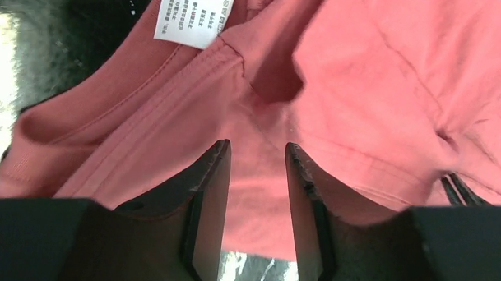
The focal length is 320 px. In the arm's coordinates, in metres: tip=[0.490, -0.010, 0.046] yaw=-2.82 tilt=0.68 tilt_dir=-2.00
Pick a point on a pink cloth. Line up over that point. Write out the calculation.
Pink cloth: pixel (369, 50)
Going straight down, the gripper lands at: (242, 136)
Offset right in the image: about 0.072 m
Offset up in the image: about 0.039 m
Image right, in the arm's axes = (cos(yaw), sin(yaw)) = (cos(-2.82), sin(-2.82)) = (-0.949, -0.316)
Image up, in the arm's axes = (-sin(yaw), cos(yaw)) = (0.316, -0.949)
Move = offset right * image right + offset up * image up = 0.072 * (-0.949, -0.316) + 0.039 * (0.316, -0.949) = (-0.056, -0.060) m
Target = tip + move = (0.490, -0.010) + (-0.056, -0.060) = (0.434, -0.070) m
Length of the move = sqrt((-0.056)^2 + (-0.060)^2) = 0.082 m
Lined up to begin with (within 0.02 m)? 0.082 >= 0.02, so no
